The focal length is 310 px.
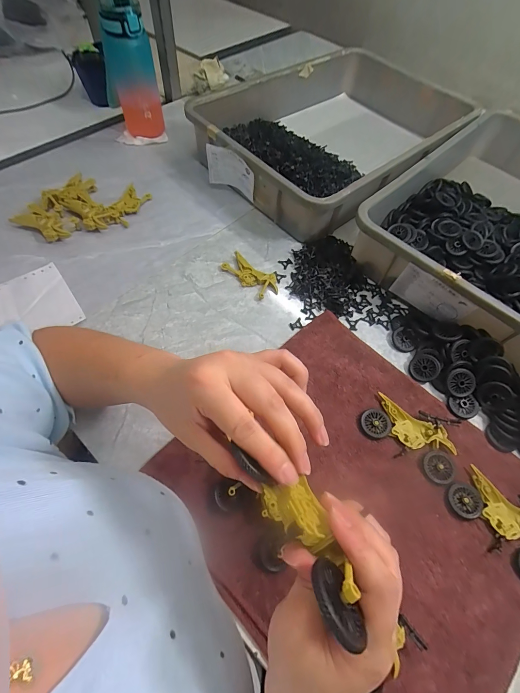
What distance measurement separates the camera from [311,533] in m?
0.176

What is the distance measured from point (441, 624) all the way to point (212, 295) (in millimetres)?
472

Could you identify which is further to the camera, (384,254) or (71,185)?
(71,185)

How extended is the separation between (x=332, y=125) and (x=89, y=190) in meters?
0.569

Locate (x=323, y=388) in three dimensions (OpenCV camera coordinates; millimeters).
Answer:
(86, 56, 420)

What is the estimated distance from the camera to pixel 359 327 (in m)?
0.481

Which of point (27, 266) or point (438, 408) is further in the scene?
point (27, 266)

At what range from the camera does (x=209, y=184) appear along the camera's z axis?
61.9 cm

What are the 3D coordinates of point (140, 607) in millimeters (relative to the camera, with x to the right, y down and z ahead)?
(-79, 173, 207)

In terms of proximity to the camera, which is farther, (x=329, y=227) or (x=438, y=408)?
(x=329, y=227)

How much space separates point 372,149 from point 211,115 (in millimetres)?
366

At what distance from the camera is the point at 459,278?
0.406 meters

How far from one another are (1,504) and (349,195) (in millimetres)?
538

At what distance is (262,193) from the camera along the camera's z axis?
55.9 centimetres

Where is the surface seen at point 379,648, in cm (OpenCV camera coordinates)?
(5.9, 14.9, 15.4)

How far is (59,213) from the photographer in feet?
1.806

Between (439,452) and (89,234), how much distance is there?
0.628m

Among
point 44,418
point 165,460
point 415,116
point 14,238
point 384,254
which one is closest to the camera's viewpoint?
point 44,418

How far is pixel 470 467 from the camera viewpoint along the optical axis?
1.232ft

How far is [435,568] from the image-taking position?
330mm

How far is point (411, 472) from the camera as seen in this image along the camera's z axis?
1.229 ft

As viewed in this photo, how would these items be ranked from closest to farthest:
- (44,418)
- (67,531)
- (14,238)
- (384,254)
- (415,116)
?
(67,531), (44,418), (384,254), (14,238), (415,116)

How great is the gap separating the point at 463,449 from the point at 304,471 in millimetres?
298
